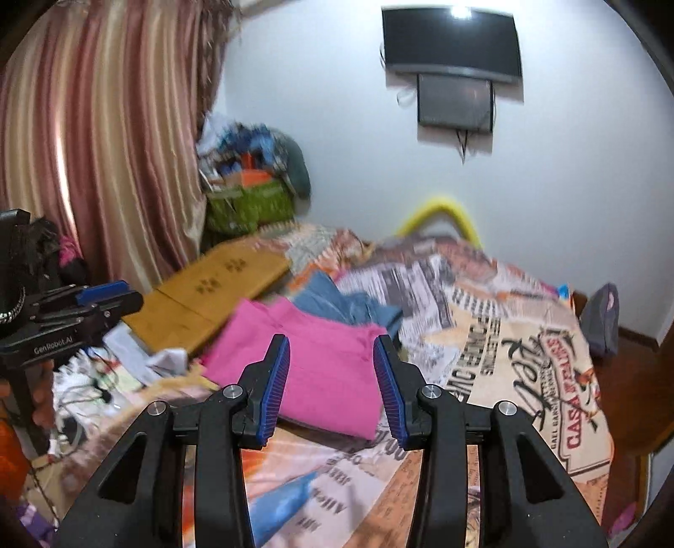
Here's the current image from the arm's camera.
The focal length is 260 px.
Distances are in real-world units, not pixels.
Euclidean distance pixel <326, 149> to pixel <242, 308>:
54.2 in
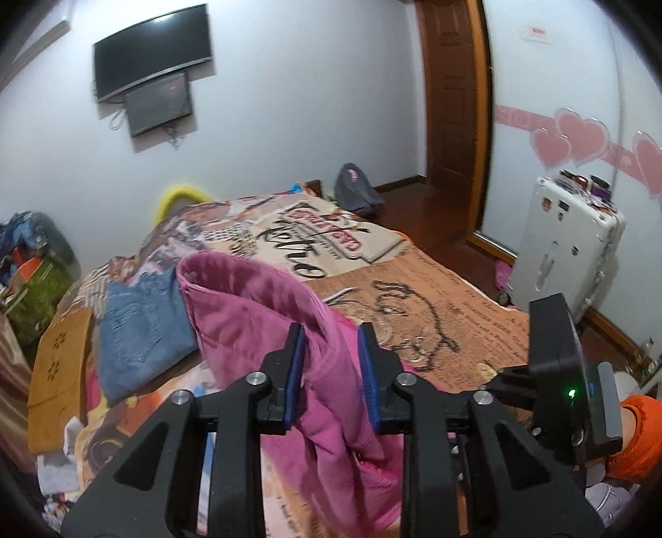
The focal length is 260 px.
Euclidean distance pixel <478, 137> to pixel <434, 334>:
46.7 in
